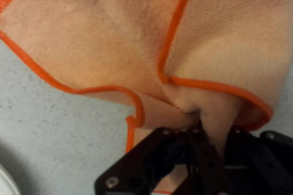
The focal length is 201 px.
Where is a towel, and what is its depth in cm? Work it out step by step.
Position in the image: (104, 58)
Edge pixels: (40, 77), (285, 77)
Apparent size = 285 - 40 = 245 px
Physical size ~ 17.9 cm
Distance = focal length * physical size / apparent size = 201 * 17.9 / 245 = 14.7 cm
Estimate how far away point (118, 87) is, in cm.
14.7
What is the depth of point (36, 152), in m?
0.178
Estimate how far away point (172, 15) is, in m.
0.128
